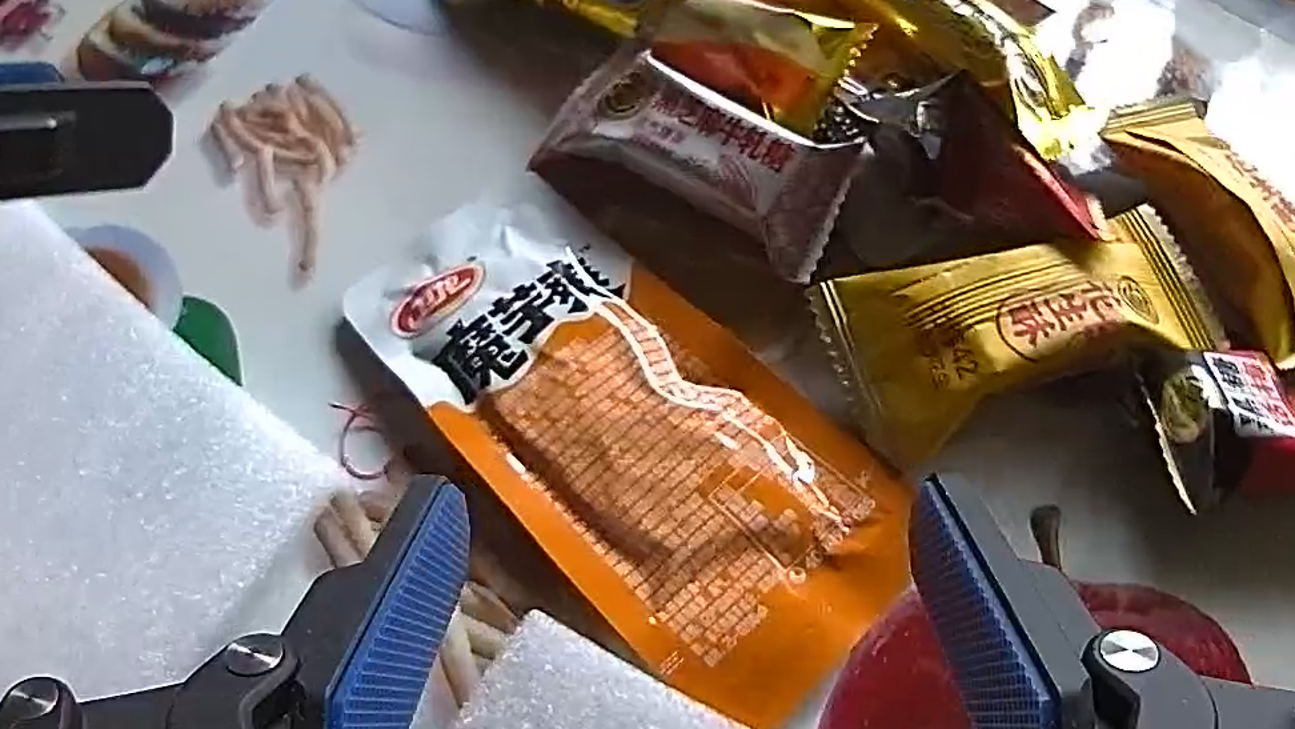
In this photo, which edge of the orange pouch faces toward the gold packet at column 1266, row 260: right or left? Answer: Right.
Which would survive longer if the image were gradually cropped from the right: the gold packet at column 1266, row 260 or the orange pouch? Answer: The orange pouch.
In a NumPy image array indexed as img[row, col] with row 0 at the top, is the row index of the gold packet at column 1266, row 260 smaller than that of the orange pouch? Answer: Yes.
